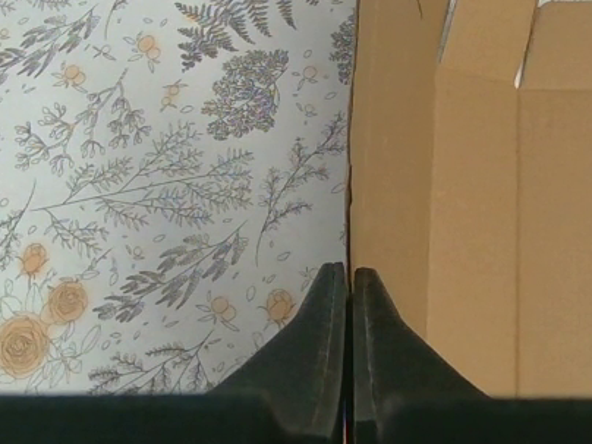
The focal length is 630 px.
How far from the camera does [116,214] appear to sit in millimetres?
435

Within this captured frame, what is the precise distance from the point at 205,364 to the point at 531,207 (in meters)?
0.223

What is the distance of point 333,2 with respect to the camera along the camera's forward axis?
1.403 feet

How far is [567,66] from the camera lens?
0.384 metres

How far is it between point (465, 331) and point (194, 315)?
0.169m

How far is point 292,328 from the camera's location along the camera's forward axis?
0.103m

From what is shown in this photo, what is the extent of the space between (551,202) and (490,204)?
0.037 metres

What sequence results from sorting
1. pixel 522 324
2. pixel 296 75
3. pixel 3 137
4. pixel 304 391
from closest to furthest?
1. pixel 304 391
2. pixel 522 324
3. pixel 296 75
4. pixel 3 137

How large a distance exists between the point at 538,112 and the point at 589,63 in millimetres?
46

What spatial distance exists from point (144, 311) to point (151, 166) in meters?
0.096

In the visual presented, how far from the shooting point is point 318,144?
1.354 feet

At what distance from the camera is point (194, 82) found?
44.0 centimetres

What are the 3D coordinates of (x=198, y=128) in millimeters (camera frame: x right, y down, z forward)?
(-64, -64, 433)

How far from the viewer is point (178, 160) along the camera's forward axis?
43.2 cm

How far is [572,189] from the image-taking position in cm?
37.0

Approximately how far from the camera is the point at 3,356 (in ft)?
1.425

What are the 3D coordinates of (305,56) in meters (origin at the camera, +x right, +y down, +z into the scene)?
(0.007, -0.112, 0.425)

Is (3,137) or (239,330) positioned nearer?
(239,330)

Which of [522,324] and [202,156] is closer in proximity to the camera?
[522,324]

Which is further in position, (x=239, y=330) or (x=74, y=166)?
(x=74, y=166)

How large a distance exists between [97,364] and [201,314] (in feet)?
0.243

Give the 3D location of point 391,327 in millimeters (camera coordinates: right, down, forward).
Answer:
(16, 17, 102)

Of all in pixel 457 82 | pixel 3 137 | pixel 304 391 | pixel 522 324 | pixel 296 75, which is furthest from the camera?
pixel 3 137
